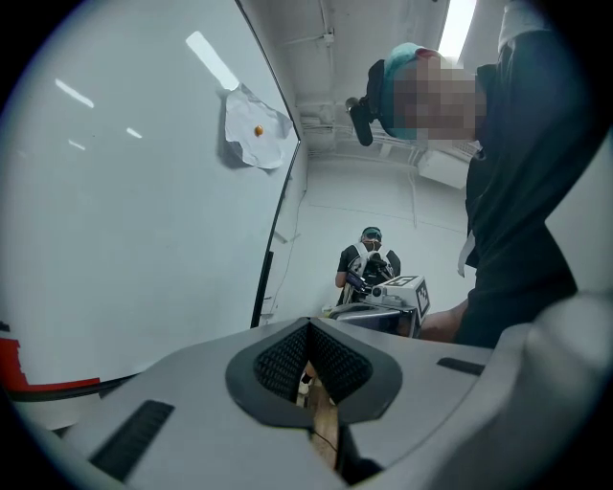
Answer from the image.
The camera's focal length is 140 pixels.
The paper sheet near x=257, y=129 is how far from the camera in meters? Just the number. 0.35
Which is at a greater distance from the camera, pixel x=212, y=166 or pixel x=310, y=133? pixel x=310, y=133
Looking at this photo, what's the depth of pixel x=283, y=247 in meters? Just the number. 1.95
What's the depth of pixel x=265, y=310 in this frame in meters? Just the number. 1.73
